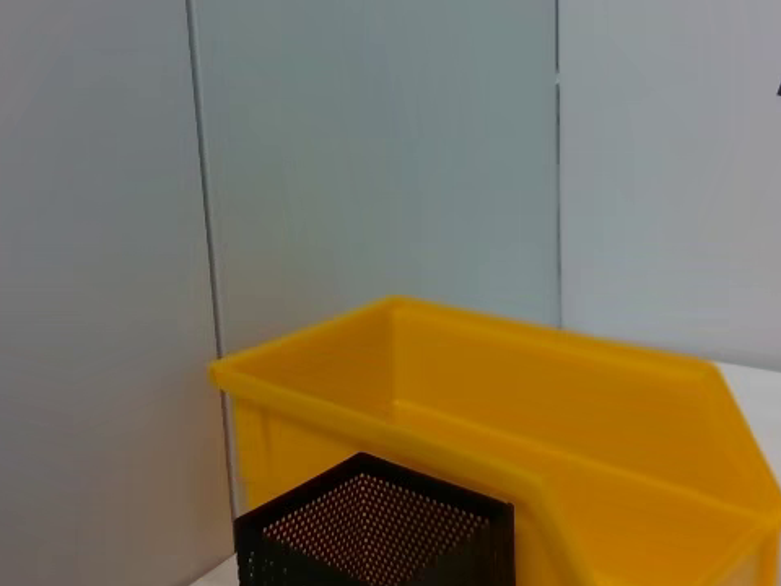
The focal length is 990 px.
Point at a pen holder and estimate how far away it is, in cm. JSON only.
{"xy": [376, 536], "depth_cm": 40.1}
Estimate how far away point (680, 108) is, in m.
0.734
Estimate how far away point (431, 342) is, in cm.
54.5
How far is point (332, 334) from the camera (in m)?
0.528
